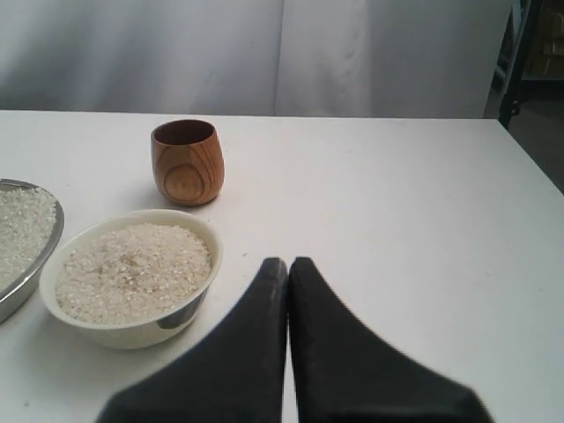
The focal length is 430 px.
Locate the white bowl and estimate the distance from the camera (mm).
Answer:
[133,333], 281 mm

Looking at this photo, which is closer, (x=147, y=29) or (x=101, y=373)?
(x=101, y=373)

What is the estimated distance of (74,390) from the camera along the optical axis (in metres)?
0.30

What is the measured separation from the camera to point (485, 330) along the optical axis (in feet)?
1.11

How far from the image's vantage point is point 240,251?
416mm

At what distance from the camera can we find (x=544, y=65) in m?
2.73

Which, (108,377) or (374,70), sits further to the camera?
(374,70)

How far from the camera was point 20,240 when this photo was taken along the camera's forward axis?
37.8cm

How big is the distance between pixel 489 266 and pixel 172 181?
31.5 centimetres

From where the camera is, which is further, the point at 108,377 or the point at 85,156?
the point at 85,156

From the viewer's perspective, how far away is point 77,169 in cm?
54.2

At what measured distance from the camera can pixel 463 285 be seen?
38.1cm

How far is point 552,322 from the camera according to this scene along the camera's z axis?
1.137 ft

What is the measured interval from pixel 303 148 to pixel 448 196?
20.1 centimetres

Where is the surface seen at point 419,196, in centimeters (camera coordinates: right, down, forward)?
(15.9, 0.3, 49.9)

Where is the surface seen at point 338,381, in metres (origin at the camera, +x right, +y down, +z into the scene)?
(0.008, 0.027, 0.062)

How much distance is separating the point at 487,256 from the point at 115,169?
1.413ft

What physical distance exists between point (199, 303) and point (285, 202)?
0.650ft
